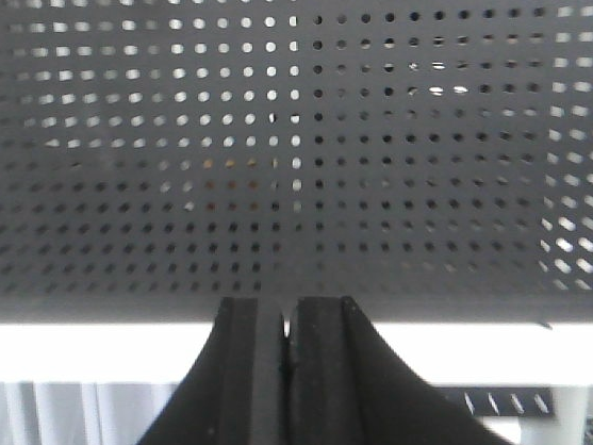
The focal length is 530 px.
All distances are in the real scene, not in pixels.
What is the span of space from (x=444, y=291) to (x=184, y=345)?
0.668ft

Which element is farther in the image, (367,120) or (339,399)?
(367,120)

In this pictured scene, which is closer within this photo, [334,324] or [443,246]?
[334,324]

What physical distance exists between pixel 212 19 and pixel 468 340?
29.5 cm

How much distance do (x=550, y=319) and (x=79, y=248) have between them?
36.4 cm

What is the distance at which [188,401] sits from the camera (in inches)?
3.12

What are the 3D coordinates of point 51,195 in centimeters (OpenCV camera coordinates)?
(-18.4, -2.1, 39.7)

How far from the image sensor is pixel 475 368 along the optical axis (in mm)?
393

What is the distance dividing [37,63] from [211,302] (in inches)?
8.52

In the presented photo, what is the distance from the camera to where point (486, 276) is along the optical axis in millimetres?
408

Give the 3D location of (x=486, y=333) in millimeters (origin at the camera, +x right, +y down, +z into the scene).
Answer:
(142, 83, 406)

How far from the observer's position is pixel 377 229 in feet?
1.30

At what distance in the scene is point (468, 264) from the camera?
406mm

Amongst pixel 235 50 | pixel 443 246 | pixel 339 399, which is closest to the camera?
pixel 339 399

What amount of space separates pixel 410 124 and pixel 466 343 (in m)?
0.17

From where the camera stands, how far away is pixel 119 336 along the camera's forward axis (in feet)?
1.38

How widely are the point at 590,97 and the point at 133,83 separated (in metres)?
0.32

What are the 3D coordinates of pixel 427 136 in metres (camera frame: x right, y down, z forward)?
(0.093, -0.061, 0.375)

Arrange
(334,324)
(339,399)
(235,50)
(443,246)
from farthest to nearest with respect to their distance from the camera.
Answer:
(443,246)
(235,50)
(334,324)
(339,399)

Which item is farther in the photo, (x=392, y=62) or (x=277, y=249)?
(x=277, y=249)

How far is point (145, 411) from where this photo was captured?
4.170ft

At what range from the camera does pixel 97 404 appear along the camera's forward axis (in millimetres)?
1234

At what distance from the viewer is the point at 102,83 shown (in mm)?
369
